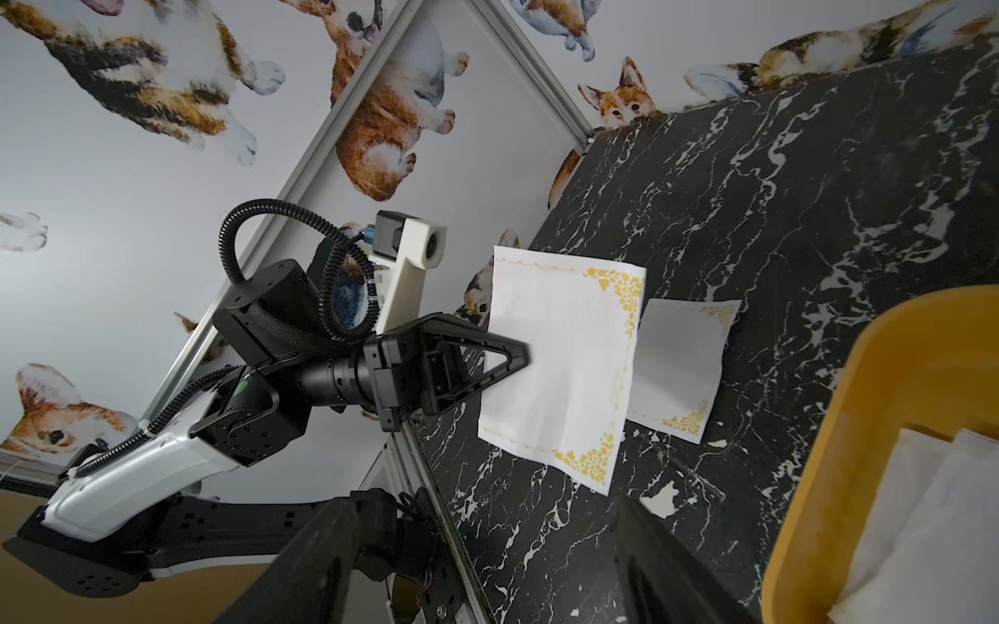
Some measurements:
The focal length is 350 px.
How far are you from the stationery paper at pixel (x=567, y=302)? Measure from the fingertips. Around 15 cm to the stationery paper at pixel (x=567, y=302).
